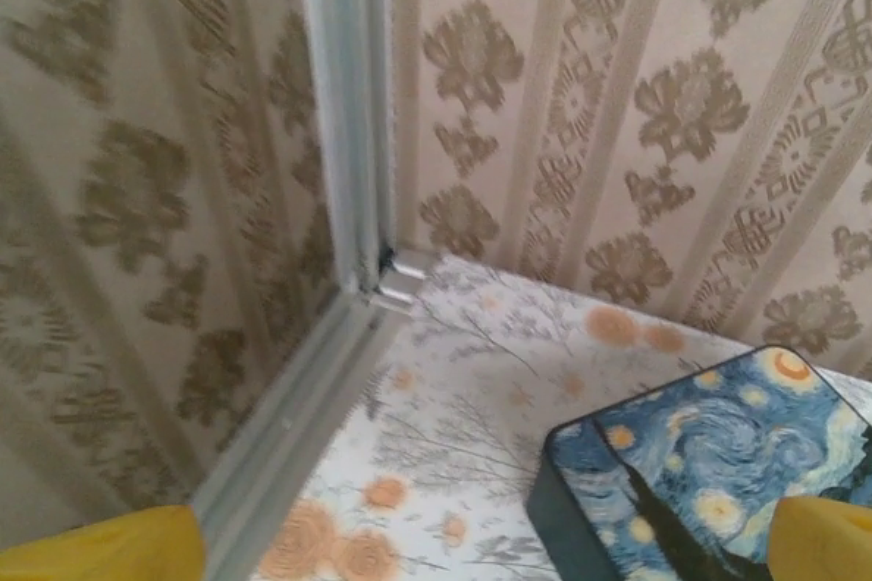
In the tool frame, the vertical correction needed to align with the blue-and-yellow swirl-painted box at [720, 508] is 4.9 in down.
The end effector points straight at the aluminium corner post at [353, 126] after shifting 3.5 in to the left and 0.7 in up.
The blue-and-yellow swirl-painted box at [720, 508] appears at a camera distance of 10.4 in.
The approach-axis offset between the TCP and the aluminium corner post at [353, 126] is 13.8 in.
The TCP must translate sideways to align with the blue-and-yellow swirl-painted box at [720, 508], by 4.4 in to the right.
